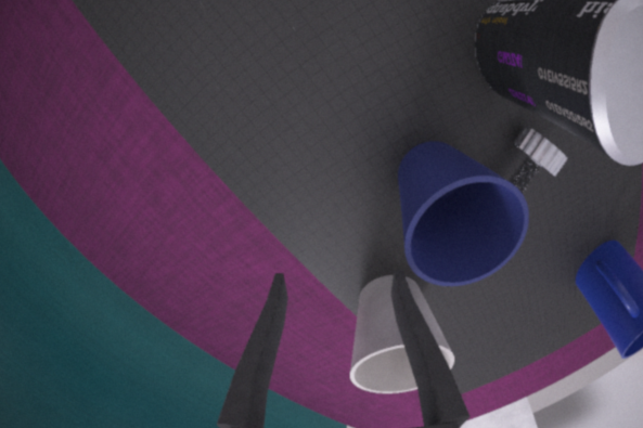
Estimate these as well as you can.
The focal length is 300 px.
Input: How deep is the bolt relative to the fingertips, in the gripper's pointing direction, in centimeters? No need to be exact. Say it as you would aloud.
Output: Four centimetres.
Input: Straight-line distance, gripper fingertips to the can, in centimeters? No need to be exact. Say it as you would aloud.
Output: Sixteen centimetres.
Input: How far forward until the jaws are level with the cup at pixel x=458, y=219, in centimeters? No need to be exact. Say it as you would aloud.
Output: Four centimetres.
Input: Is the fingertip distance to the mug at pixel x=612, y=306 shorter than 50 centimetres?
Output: Yes.
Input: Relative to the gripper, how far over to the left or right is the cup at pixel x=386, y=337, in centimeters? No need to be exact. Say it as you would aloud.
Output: Right: three centimetres.
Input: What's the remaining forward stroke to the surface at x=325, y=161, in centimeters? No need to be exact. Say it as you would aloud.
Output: Seven centimetres.
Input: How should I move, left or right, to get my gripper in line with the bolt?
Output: Right.
